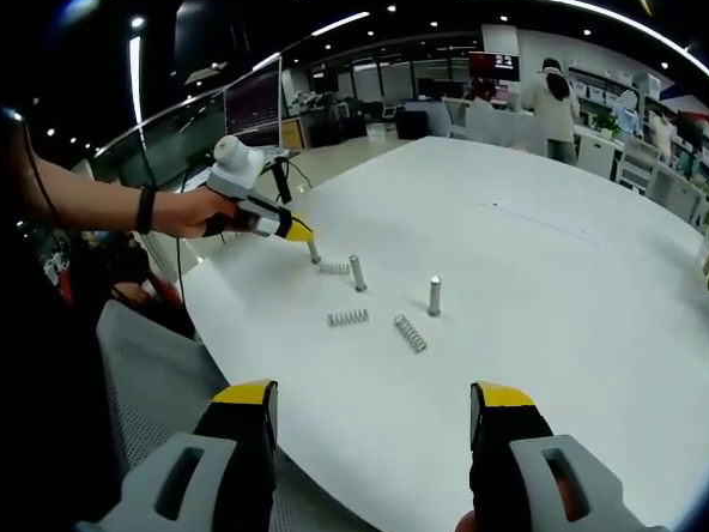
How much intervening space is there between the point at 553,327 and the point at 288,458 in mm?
352

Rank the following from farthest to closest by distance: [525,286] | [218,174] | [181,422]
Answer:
[525,286], [218,174], [181,422]

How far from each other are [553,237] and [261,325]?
0.538 meters

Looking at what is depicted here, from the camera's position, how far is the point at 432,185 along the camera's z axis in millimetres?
615

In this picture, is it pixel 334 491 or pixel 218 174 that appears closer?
pixel 334 491

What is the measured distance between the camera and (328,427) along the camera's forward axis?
0.220m

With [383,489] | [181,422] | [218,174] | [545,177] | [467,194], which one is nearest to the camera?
[383,489]

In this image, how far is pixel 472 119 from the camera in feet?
3.385

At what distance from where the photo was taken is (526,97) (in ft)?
4.851

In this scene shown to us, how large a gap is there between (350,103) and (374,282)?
5.402 m

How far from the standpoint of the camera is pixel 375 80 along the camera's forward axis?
4.506 meters

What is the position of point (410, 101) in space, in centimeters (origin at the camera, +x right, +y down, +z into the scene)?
(101.2, -316.0, 402.4)

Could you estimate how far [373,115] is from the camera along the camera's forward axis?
4742 mm

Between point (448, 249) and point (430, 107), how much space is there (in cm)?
461.1

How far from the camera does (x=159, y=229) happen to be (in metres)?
0.268

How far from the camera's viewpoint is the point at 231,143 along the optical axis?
0.863ft

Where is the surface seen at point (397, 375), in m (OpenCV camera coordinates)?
(0.045, 0.118, 0.254)

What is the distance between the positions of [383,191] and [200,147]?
5657 millimetres

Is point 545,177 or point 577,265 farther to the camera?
point 545,177

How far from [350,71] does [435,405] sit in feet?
20.238

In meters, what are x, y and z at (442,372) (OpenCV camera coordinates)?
(0.094, 0.114, 0.245)

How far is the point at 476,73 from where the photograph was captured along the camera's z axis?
2233 mm

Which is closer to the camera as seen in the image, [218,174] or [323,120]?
[218,174]
